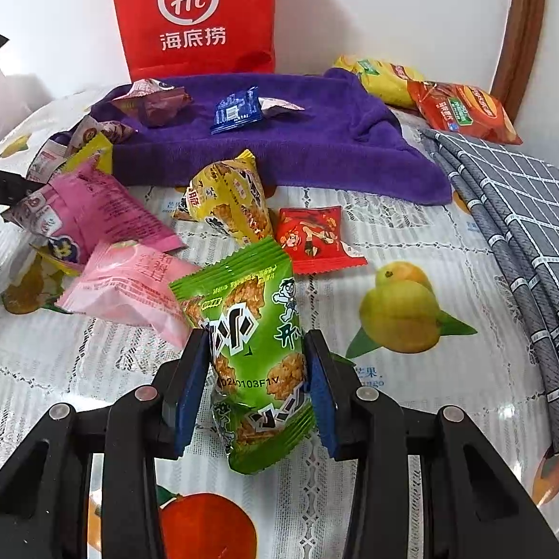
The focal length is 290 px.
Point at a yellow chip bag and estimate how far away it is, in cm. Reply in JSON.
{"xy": [225, 195], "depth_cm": 13.9}
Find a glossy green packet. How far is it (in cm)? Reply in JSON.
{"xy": [244, 298], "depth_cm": 10.2}
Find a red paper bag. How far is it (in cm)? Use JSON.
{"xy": [220, 32], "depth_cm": 31.3}
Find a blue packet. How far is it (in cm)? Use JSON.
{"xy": [241, 108], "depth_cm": 27.4}
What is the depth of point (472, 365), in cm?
12.6
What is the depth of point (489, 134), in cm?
28.9
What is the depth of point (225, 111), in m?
0.279
